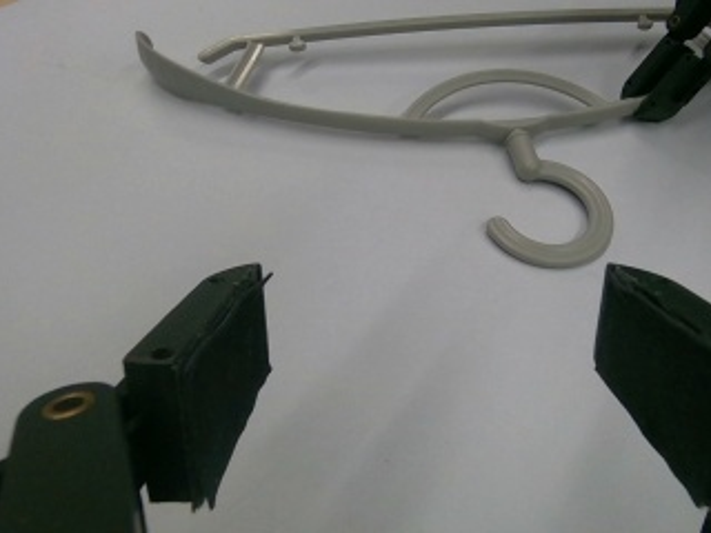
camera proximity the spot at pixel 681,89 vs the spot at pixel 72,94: The spot at pixel 681,89.
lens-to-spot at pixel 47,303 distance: 20.6cm.
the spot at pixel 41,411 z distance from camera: 6.5cm.
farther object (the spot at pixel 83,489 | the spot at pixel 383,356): The spot at pixel 383,356.
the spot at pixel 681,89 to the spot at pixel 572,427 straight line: 20.3cm.
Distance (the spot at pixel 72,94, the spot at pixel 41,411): 28.8cm.
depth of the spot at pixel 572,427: 17.0cm.
